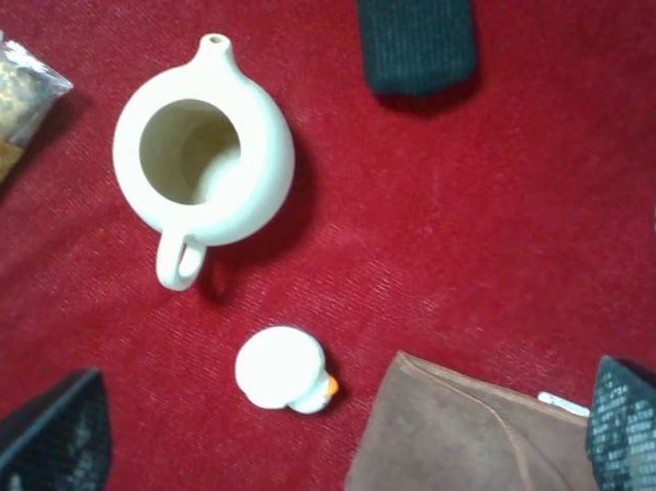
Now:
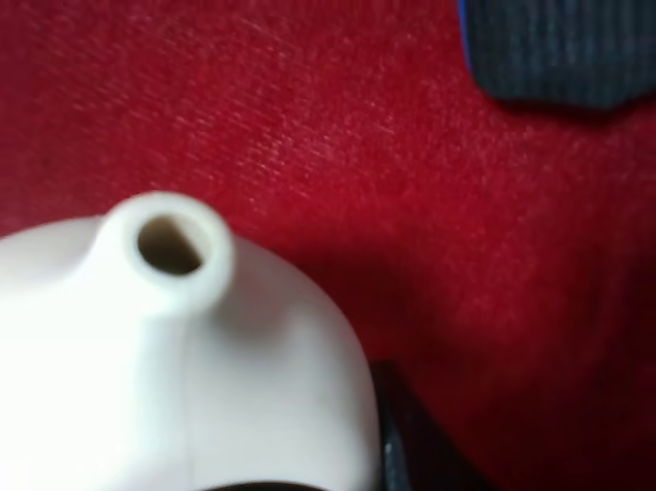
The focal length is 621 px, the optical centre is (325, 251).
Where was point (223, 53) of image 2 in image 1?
[264, 70]
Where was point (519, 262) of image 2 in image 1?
[391, 180]
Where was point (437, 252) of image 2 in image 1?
[353, 171]
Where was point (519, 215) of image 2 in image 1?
[391, 156]
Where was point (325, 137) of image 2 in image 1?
[305, 112]
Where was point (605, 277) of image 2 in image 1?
[431, 191]
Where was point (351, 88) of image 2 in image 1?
[319, 90]
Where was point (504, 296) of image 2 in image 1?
[384, 197]
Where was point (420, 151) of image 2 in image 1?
[348, 122]
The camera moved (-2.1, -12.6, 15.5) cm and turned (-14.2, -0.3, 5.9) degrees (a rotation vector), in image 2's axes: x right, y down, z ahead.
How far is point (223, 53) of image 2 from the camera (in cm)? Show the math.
In image 1: (264, 70)
Lens distortion: small
With the camera's turn undone = (264, 70) rotated by (14.2, 0.3, -5.9) degrees = (232, -105)
Disparity in y = -105 − 53 = -158 px
Pixels from centre = -105 − 251 = -356 px
Depth = (focal length × move down − pixels from centre × move ahead) / disparity = (621 × (-12.6) − (-356) × 15.5) / (-158) = (-7824.6 − (-5518)) / (-158) = -2306.6 / (-158) = 14.6 cm
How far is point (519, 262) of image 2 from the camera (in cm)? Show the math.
In image 1: (391, 180)
Lens distortion: small
With the camera's turn undone = (391, 180) rotated by (14.2, 0.3, -5.9) degrees = (382, 9)
Disparity in y = 9 − 262 = -253 px
Pixels from centre = 9 − 251 = -242 px
Depth = (focal length × move down − pixels from centre × move ahead) / disparity = (621 × (-12.6) − (-242) × 15.5) / (-253) = (-7824.6 − (-3751)) / (-253) = -4073.6 / (-253) = 16.1 cm
